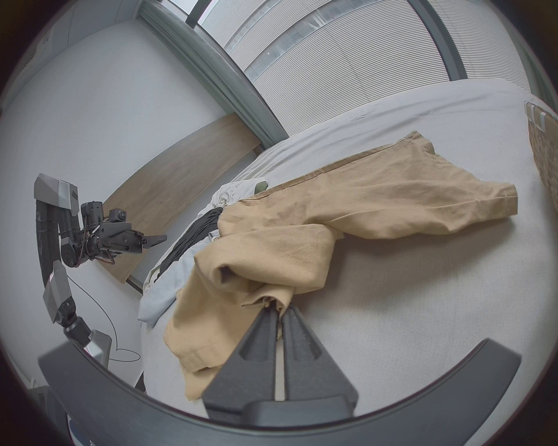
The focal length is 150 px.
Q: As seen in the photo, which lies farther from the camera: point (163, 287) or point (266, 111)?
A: Point (266, 111)
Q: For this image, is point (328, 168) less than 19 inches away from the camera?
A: Yes
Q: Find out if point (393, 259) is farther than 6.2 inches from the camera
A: No
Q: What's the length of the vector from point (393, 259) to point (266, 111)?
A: Around 53.0 inches
